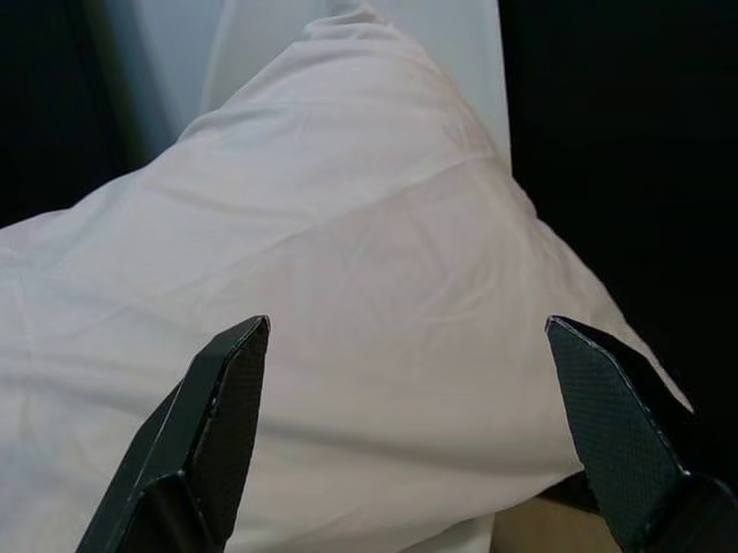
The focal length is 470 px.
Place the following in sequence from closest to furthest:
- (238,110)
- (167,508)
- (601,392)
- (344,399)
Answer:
(167,508) → (601,392) → (344,399) → (238,110)

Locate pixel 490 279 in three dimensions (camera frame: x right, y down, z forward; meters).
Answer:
(0.072, 0.005, 0.275)

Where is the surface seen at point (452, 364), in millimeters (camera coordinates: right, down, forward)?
(44, 50, 248)

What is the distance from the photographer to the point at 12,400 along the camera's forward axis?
22.2cm

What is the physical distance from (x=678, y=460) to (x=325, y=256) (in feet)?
0.70

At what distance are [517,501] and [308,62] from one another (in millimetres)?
350

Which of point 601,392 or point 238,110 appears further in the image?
point 238,110

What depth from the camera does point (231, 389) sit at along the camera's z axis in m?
0.09

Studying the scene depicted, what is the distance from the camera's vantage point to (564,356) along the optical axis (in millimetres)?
106

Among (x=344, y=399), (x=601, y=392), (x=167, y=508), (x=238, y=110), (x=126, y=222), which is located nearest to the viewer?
(x=167, y=508)

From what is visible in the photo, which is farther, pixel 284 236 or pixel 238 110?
pixel 238 110

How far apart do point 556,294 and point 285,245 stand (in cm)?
16.6

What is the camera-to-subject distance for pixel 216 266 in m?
0.27

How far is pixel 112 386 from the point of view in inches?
8.92

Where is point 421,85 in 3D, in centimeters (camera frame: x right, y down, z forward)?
(4.2, -14.7, 36.9)

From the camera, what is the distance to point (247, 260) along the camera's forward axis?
10.58 inches

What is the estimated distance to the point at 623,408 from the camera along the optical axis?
0.264 ft

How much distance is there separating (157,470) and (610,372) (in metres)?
0.08

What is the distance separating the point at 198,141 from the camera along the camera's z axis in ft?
1.15

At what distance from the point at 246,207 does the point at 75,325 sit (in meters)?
0.12

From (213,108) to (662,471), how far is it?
18.98 inches

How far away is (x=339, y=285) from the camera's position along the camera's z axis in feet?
0.83
